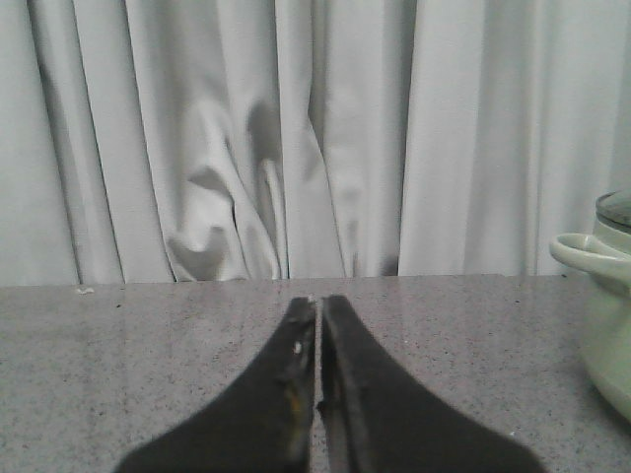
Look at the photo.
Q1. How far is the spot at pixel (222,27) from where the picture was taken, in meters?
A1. Roughly 0.621 meters.

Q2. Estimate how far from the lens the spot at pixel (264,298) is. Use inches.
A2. Roughly 23.8 inches.

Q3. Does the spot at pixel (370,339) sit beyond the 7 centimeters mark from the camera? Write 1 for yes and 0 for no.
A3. 1

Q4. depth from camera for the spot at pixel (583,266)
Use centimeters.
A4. Roughly 30.6 centimeters.

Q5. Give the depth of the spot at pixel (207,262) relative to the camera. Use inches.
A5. Roughly 26.4 inches.

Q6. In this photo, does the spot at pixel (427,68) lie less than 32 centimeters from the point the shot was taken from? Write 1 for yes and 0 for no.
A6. 0

